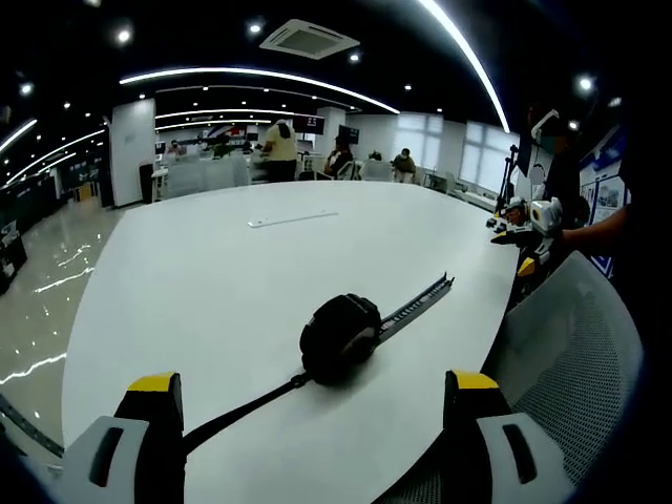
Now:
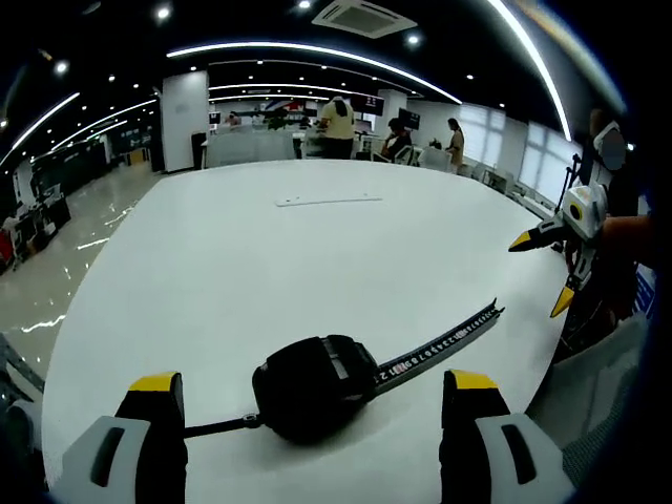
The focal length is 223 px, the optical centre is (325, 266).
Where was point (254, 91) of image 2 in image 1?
[197, 118]
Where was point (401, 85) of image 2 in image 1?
[340, 102]
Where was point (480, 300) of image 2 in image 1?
[435, 275]
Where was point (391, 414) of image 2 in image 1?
[392, 355]
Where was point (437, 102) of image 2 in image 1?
[375, 114]
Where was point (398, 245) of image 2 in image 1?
[360, 246]
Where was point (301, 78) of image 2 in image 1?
[244, 102]
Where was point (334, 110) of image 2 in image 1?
[278, 133]
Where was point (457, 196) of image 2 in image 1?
[401, 202]
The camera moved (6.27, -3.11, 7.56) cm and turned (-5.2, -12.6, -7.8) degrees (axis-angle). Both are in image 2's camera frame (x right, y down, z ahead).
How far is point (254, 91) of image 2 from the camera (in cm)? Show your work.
Match in image 1: (197, 118)
Lens distortion: too large to triangulate
Depth ≈ 498.8 cm
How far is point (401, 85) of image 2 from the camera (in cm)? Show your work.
Match in image 1: (340, 102)
Lens distortion: too large to triangulate
Depth ≈ 478.0 cm
